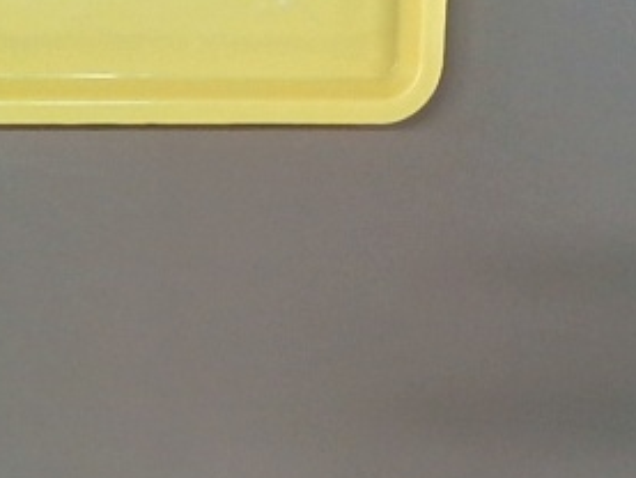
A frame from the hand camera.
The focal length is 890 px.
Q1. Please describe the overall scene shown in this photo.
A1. The photo shows a plain grey surface that fills most of the view. Part of a glossy yellow tray with a rounded corner and a raised rim extends in from the upper left. The remainder of the surface appears empty, with some faint shadows on the right.

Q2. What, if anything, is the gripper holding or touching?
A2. No gripper or held object is visible.

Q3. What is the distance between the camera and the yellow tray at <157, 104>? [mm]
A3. Approximately 555 millimetres.

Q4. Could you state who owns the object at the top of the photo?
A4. The photo cannot tell.

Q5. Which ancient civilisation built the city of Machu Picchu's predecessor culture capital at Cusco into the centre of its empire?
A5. The Inca civilisation.

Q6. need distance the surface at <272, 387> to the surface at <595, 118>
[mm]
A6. Looks like 283 millimetres.

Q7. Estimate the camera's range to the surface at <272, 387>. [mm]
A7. It's roughly 630 millimetres from the lens.

